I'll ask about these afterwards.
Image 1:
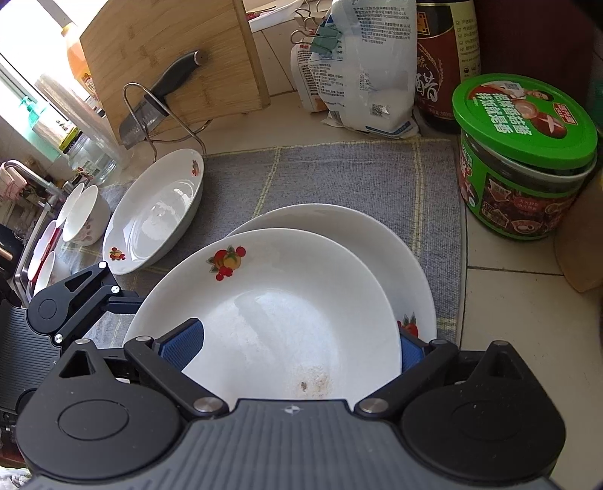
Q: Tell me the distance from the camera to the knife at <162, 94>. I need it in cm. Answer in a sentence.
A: The camera sees the knife at <162, 94> at a depth of 27.1 centimetres.
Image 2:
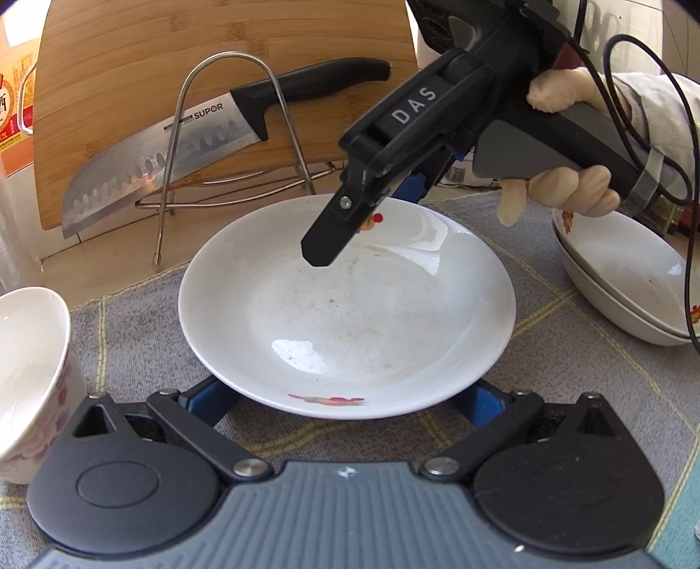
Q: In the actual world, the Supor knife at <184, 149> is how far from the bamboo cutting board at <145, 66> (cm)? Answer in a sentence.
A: The Supor knife at <184, 149> and the bamboo cutting board at <145, 66> are 8.6 centimetres apart.
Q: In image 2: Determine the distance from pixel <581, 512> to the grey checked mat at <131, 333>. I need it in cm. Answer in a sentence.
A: The actual distance between pixel <581, 512> and the grey checked mat at <131, 333> is close to 21.8 centimetres.
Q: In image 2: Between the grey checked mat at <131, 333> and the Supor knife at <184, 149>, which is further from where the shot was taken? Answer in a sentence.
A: Between the Supor knife at <184, 149> and the grey checked mat at <131, 333>, the object deeper in the scene is the Supor knife.
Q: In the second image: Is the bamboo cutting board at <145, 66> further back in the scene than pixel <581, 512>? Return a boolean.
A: true
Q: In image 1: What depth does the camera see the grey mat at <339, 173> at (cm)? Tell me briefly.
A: The grey mat at <339, 173> sits 23.7 centimetres from the camera.
